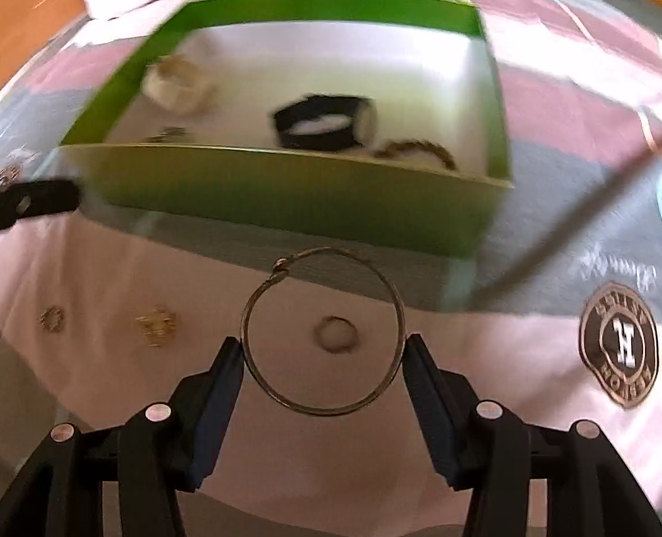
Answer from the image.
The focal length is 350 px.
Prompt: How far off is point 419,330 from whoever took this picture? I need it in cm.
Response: 18.3

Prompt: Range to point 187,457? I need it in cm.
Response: 6.4

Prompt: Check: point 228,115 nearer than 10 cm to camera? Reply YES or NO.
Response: NO.

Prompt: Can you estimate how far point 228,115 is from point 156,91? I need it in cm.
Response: 6.5

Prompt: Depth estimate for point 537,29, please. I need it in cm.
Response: 31.9

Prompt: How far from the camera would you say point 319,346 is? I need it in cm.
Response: 18.3

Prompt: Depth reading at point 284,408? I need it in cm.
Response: 17.1

